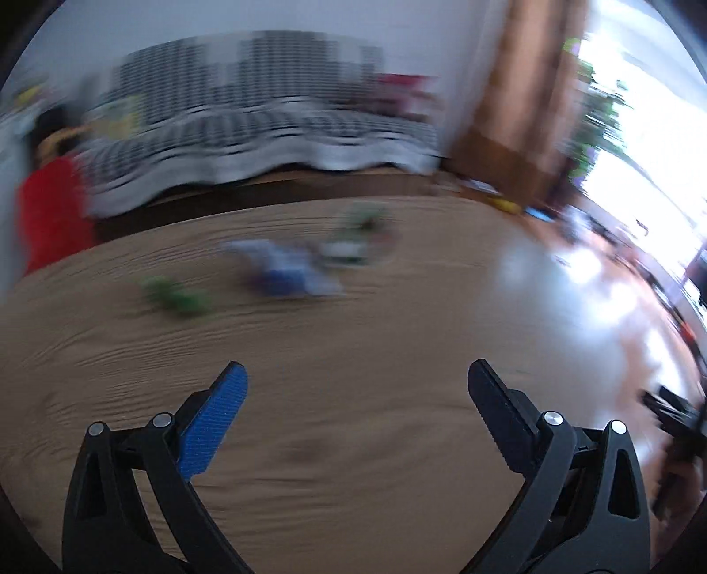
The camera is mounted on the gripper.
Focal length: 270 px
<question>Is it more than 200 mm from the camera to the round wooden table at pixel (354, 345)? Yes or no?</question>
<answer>Yes</answer>
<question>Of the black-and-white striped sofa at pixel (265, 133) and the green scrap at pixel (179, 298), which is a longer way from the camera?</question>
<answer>black-and-white striped sofa</answer>
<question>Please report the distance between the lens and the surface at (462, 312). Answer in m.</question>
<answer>0.310</answer>
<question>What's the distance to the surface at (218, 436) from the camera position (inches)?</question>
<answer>3.0</answer>
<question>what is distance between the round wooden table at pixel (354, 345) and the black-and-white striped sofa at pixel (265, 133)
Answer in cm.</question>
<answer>79.8</answer>
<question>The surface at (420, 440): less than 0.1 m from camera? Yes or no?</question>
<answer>No</answer>
